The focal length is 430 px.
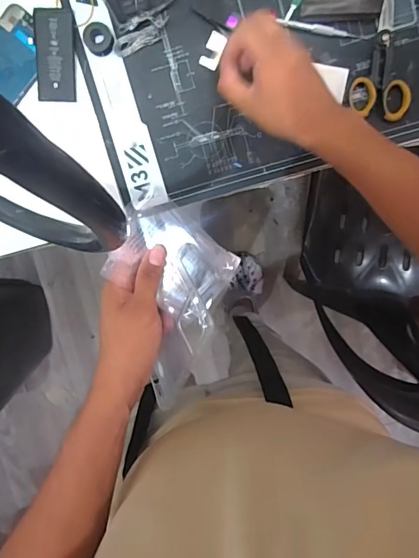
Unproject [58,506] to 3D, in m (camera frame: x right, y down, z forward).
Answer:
(-0.125, 0.188, 0.362)

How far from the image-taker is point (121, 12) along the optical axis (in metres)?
0.463

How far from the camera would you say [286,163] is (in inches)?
19.53

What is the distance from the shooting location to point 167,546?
25.1 cm

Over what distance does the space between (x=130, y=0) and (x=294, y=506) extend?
50.4 centimetres

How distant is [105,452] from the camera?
38.1 cm

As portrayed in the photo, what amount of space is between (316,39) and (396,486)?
453mm

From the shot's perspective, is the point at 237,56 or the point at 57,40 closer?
the point at 237,56

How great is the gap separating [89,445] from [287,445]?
0.561 ft

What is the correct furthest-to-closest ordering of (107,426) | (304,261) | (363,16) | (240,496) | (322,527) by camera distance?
(304,261) → (363,16) → (107,426) → (240,496) → (322,527)

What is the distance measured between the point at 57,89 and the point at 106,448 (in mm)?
389

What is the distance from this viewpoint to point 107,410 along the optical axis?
0.386m

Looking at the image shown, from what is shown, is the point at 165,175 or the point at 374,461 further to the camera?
the point at 165,175

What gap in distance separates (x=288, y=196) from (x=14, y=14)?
0.925 metres

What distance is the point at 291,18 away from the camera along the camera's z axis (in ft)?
1.506

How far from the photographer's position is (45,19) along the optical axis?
46.7 centimetres

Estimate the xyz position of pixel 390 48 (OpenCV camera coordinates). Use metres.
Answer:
(0.202, -0.258, 0.469)

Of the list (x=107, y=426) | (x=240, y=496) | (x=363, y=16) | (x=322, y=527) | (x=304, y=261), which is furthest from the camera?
(x=304, y=261)

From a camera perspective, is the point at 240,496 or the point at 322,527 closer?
the point at 322,527

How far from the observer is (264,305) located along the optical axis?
4.320 ft

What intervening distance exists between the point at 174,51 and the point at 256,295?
0.879 m

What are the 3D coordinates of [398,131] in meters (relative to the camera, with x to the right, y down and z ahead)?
(0.224, -0.176, 0.502)

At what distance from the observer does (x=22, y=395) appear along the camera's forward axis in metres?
1.327
